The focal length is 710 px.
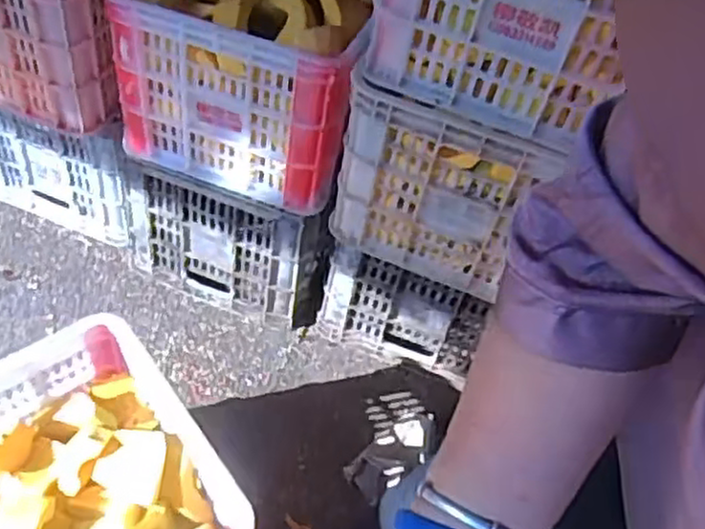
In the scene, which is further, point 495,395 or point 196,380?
point 196,380

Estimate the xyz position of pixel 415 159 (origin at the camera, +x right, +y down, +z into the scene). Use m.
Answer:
(0.079, -0.137, 0.897)

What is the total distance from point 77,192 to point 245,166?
0.438 metres

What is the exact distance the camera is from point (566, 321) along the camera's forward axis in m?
0.347

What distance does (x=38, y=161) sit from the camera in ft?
4.248

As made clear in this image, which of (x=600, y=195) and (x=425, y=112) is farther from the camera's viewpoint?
(x=425, y=112)

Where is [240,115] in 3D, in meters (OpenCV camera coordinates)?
(-0.159, -0.214, 0.981)

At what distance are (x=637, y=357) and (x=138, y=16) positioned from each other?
0.773 m

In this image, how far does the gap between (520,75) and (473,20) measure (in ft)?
0.264

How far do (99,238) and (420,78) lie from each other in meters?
0.807

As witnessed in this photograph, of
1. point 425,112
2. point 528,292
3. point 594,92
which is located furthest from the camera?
point 425,112

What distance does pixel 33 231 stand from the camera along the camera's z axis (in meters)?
1.382

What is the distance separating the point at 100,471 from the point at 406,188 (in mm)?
524

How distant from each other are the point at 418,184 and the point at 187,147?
0.375m

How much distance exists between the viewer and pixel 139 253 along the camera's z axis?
1.296 metres

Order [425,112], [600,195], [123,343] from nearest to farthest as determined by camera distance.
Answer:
[600,195] → [425,112] → [123,343]

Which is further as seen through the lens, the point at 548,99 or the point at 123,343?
the point at 123,343

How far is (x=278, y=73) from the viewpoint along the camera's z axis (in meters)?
0.899

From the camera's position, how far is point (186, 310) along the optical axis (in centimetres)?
130.8

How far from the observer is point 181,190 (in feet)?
3.719

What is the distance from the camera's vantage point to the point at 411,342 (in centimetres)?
124.5

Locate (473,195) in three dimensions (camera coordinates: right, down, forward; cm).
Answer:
(15.0, -9.0, 89.7)

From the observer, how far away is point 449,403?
123.3 centimetres
